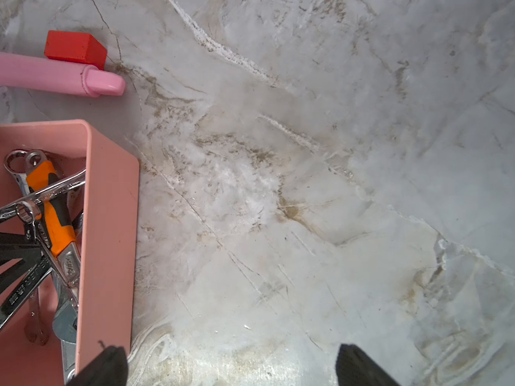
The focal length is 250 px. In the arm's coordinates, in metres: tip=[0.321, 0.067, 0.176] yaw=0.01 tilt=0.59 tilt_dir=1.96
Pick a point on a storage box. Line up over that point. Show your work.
Storage box: pixel (14, 377)
Spot straight below the gripper: (274, 283)
Gap right in the picture: about -0.246 m
Gap up in the picture: about -0.086 m
Picture right, in the arm's axes = (cos(yaw), sin(yaw)) = (cos(0.01), sin(0.01)) = (1.000, 0.010)
Picture up, in the arm's axes = (-sin(yaw), cos(yaw)) = (-0.010, 1.000)
Move = gap right * picture right + gap up * picture up = -0.246 * (1.000, 0.010) + (-0.086) * (-0.010, 1.000) = (-0.245, -0.088) m
New position = tip + move = (0.321, 0.067) + (-0.245, -0.088) = (0.076, -0.021) m
Length of the move = sqrt((-0.245)^2 + (-0.088)^2) = 0.260 m
Lined up before moving (within 0.02 m)? 0.260 >= 0.02, so no
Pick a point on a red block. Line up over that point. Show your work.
Red block: pixel (77, 47)
Spot straight below the gripper: (274, 283)
Gap right in the picture: about -0.210 m
Gap up in the picture: about 0.237 m
Picture right, in the arm's axes = (cos(yaw), sin(yaw)) = (cos(0.01), sin(0.01)) = (1.000, 0.010)
Picture up, in the arm's axes = (-sin(yaw), cos(yaw)) = (-0.010, 1.000)
Move = gap right * picture right + gap up * picture up = -0.210 * (1.000, 0.010) + 0.237 * (-0.010, 1.000) = (-0.212, 0.235) m
New position = tip + move = (0.321, 0.067) + (-0.212, 0.235) = (0.109, 0.302) m
Length of the move = sqrt((-0.212)^2 + 0.235^2) = 0.316 m
Lined up before moving (within 0.02 m)? 0.316 >= 0.02, so no
